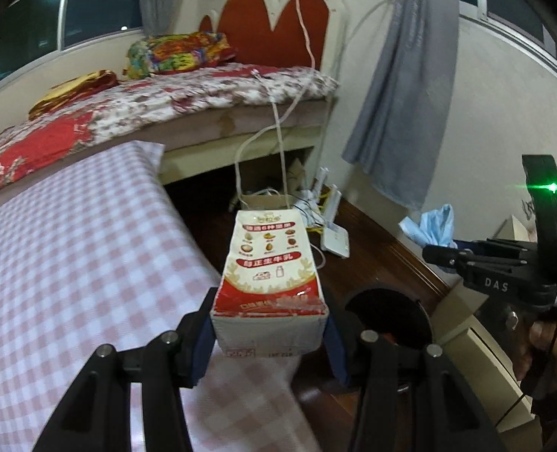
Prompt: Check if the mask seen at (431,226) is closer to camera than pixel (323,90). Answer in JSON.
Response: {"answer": true}

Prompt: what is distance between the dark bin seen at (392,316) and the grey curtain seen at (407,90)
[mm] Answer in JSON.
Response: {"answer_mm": 559}

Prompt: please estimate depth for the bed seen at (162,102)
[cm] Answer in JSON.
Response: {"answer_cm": 43.7}

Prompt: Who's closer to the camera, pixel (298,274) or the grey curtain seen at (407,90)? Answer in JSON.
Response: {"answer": "pixel (298,274)"}

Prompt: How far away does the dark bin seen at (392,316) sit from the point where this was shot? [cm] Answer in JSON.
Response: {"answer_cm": 47.5}

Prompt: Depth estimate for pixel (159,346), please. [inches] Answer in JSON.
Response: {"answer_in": 2.5}

